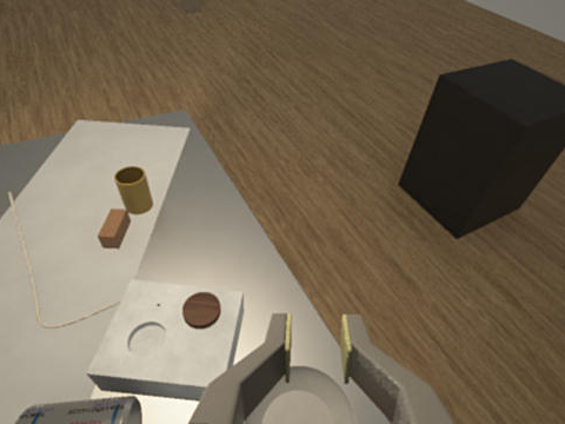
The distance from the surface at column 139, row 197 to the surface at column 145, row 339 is 27.2 centimetres.
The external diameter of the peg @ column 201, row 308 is 4.8 centimetres.
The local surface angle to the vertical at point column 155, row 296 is 90°.
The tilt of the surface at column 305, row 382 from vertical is 39°.
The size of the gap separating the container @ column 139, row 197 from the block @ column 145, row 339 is 18.1 centimetres.
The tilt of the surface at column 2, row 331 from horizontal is 0°.
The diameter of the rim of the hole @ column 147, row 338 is 4.5 centimetres.
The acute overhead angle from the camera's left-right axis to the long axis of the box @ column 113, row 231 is 89°.
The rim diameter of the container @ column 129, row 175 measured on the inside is 4.5 centimetres.
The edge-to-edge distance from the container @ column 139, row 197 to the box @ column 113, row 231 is 1.7 centimetres.
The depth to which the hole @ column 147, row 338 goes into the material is 1.0 centimetres.
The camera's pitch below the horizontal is 46°.
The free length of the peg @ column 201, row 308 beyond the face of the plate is 1.1 centimetres.
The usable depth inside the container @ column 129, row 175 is 7.1 centimetres.
